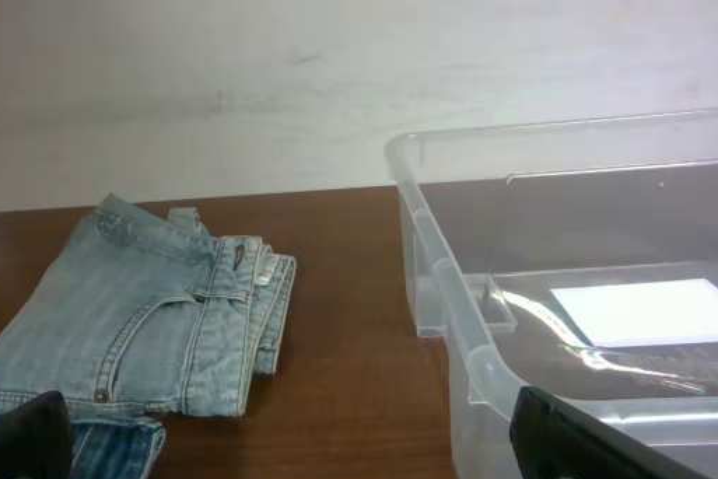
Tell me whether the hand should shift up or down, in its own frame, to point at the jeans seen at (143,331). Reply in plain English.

Shift down.

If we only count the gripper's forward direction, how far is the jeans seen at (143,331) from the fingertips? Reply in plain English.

Still 20.2 cm.

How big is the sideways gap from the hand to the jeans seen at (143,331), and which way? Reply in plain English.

11.1 cm left.

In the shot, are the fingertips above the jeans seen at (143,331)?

No.

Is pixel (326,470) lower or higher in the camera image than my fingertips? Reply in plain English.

In the camera image, pixel (326,470) appears lower than the fingertips.

